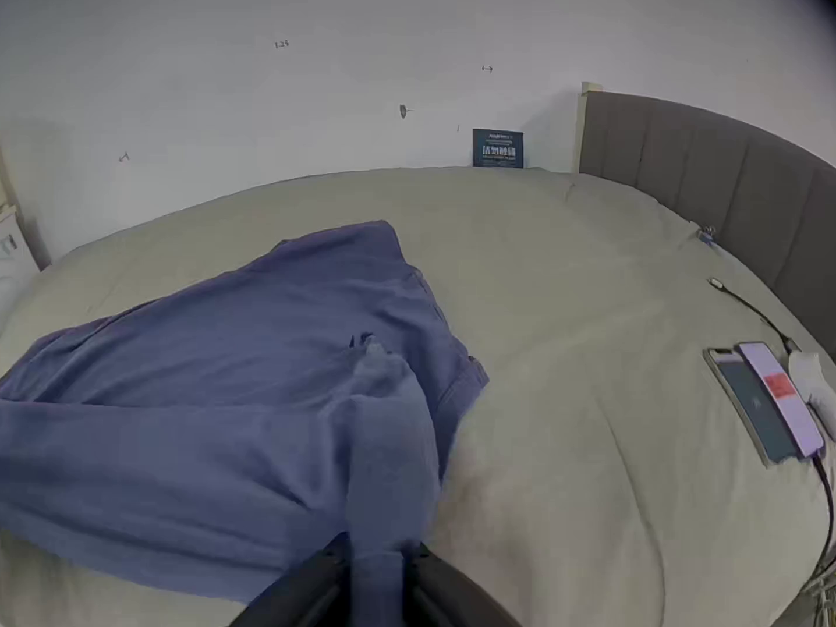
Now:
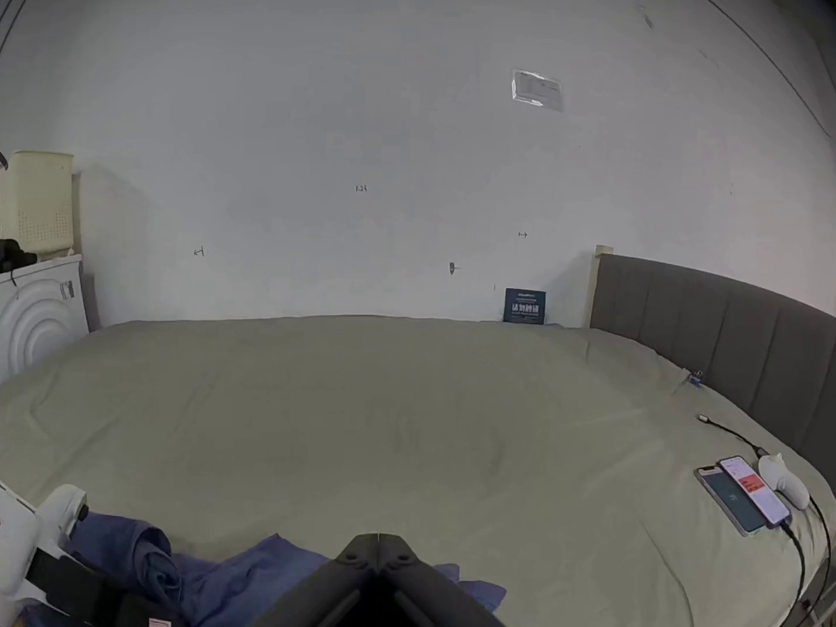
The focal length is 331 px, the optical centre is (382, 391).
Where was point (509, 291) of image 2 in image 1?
[477, 133]
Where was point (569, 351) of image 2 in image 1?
[543, 192]
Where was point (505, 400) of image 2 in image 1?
[433, 243]
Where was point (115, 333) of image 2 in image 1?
[60, 266]
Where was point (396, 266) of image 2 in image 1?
[335, 118]
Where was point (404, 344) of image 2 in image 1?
[332, 197]
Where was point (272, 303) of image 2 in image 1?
[206, 186]
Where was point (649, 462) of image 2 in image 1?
[639, 331]
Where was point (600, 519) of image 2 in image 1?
[540, 419]
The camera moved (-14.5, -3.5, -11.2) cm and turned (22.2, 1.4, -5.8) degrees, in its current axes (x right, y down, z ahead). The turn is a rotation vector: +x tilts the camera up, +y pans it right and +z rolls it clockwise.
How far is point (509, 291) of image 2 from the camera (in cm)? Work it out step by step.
Same point in image 1: (477, 133)
Lens distortion: too large to triangulate
Estimated depth ≈ 118.0 cm
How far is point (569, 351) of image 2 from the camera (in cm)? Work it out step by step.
Same point in image 1: (543, 192)
Lens distortion: too large to triangulate
Estimated depth ≈ 79.6 cm
